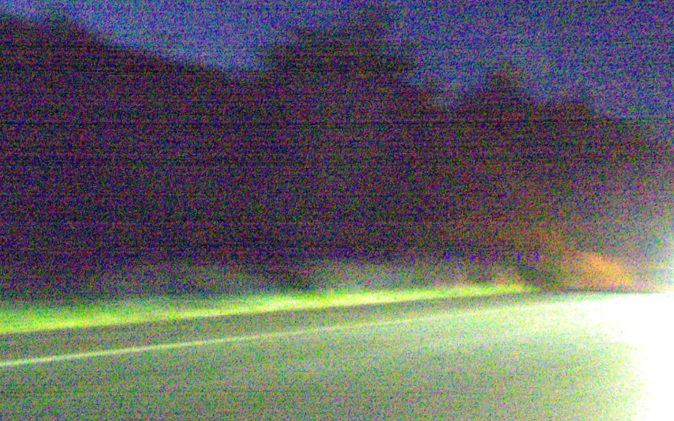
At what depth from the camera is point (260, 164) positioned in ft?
87.4

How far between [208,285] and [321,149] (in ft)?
38.5

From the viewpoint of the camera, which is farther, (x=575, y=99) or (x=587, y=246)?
(x=575, y=99)

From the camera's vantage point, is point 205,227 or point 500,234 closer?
point 205,227

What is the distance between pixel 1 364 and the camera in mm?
8296

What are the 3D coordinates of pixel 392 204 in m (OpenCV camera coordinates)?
(2.17, -0.22, 31.11)

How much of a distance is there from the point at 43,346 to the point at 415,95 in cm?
2556

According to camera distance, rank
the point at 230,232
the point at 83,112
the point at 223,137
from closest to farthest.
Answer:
the point at 83,112 < the point at 230,232 < the point at 223,137

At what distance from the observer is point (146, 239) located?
19.7m

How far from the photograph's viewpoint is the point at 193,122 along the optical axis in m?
24.8

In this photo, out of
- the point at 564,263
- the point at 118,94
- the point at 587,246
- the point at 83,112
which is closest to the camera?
the point at 83,112

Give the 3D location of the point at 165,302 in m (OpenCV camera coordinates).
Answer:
(-3.53, 1.83, 14.73)

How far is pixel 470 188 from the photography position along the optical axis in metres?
34.6

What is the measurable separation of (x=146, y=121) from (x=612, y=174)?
38596 mm

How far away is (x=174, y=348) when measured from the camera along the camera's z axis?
397 inches

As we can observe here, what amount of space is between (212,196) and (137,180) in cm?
405

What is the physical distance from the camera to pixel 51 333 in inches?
449

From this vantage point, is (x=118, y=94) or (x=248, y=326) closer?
(x=248, y=326)

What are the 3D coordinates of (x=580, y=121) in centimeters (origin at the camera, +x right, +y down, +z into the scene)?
(1447, -511, 4803)

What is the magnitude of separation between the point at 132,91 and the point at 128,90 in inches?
5.8

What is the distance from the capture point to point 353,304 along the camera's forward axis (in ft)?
60.5

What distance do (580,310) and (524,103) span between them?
89.4 ft

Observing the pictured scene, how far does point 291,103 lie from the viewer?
26.5 meters
